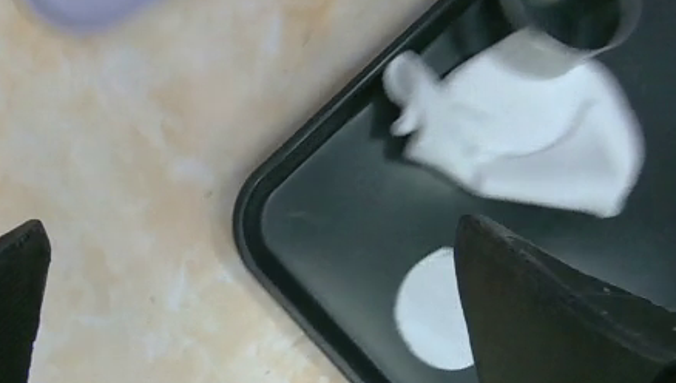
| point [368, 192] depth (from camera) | 373 millimeters |
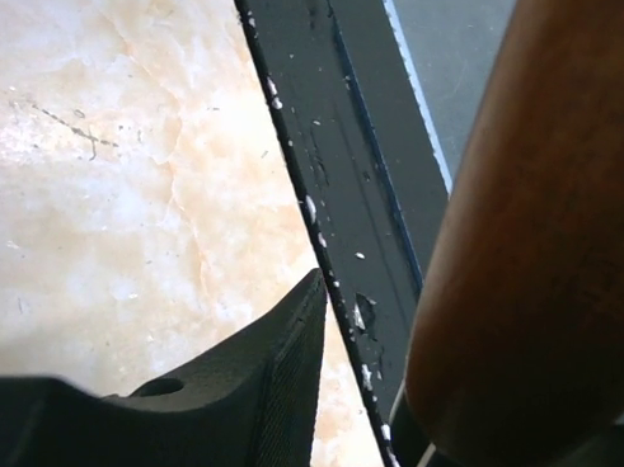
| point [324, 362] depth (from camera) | 91 millimeters |
